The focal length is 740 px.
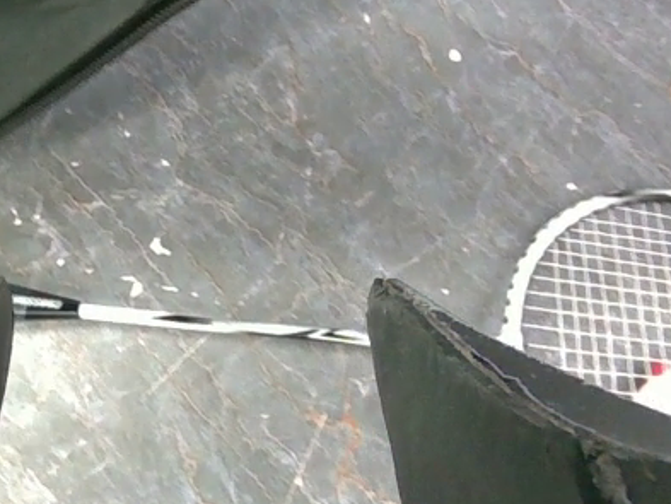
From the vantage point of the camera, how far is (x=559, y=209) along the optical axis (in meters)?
0.439

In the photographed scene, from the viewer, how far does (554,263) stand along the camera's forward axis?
0.433m

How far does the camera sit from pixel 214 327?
0.380 metres

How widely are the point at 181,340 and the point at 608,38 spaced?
30.7 cm

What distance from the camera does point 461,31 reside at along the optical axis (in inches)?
17.45

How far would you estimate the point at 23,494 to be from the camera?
0.349 metres

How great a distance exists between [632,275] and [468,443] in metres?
0.370

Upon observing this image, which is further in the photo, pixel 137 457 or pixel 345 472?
pixel 345 472

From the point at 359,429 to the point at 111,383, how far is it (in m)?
0.129

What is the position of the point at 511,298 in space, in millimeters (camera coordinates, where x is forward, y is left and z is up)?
(420, -91, -24)

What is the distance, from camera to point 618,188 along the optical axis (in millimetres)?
450

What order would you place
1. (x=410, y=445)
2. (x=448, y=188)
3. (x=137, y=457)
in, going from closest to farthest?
(x=410, y=445) < (x=137, y=457) < (x=448, y=188)

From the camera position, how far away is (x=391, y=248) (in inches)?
16.26

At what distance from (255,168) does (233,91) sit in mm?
46

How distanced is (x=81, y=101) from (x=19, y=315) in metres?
0.123

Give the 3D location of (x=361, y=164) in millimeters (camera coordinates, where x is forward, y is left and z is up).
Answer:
(416, -13, 49)

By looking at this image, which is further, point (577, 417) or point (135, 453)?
point (135, 453)

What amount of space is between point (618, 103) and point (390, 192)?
5.85 inches

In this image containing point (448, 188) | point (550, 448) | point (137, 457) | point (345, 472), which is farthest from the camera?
point (448, 188)

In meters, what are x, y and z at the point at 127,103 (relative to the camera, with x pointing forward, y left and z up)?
(0.390, 0.114, 0.082)

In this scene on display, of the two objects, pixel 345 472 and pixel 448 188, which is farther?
pixel 448 188

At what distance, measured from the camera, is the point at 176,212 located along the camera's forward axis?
1.273 ft

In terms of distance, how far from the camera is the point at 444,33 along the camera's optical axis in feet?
1.446
